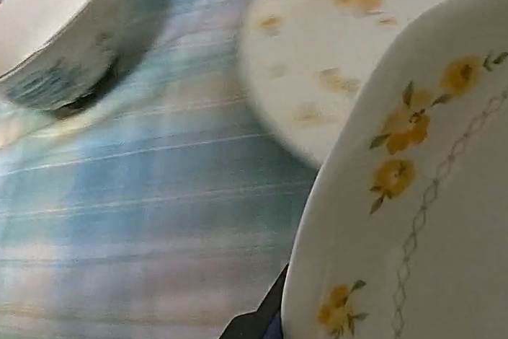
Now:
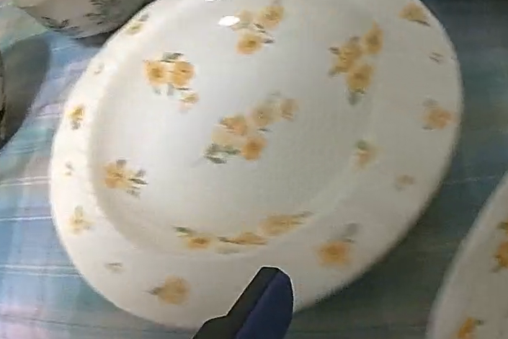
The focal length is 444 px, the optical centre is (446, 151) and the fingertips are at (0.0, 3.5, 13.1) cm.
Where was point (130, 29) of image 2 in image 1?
out of view
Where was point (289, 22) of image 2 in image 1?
out of view
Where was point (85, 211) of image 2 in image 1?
[316, 107]
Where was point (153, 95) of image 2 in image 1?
[343, 16]
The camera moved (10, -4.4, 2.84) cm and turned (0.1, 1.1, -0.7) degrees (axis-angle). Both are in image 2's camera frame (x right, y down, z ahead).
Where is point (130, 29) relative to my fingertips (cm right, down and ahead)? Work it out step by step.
Same point in image 1: out of view, so can't triangulate
Estimated depth ≈ 20.0 cm
Right of the camera ≈ -18.2 cm
Down from the camera ≈ -7.0 cm
From the fingertips = (right, down, depth) - fingertips = (-18.2, -7.0, 20.0) - (0.0, 3.5, 13.1) = (-18.2, -10.5, 6.9) cm
If I closed now, would that point be between the fingertips? no
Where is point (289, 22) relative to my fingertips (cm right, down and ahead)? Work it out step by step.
Same point in image 1: out of view, so can't triangulate
Estimated depth ≈ 22.9 cm
Right of the camera ≈ -8.8 cm
Down from the camera ≈ -7.2 cm
From the fingertips = (right, down, depth) - fingertips = (-8.8, -7.2, 22.9) - (0.0, 3.5, 13.1) = (-8.8, -10.7, 9.8) cm
If I closed now, would that point be between the fingertips? no
